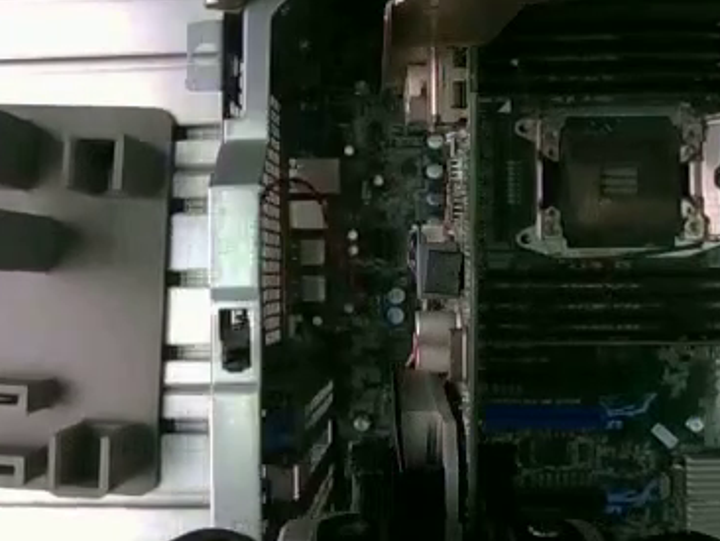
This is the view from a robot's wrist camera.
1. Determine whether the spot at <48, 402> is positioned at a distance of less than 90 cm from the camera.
yes
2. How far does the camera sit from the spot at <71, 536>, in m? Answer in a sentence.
The estimated depth of the spot at <71, 536> from the camera is 0.427 m.
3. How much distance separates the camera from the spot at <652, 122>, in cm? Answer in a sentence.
The spot at <652, 122> appears at a camera distance of 37.9 cm.
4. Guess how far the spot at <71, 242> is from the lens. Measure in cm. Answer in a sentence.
From the viewpoint of this photo, the spot at <71, 242> is 42.4 cm away.
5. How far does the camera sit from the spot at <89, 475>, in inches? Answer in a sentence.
Measured from the camera, the spot at <89, 475> is 15.5 in away.
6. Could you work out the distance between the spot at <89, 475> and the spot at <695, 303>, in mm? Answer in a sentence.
In the real scene, the spot at <89, 475> and the spot at <695, 303> are separated by 313 mm, point to point.
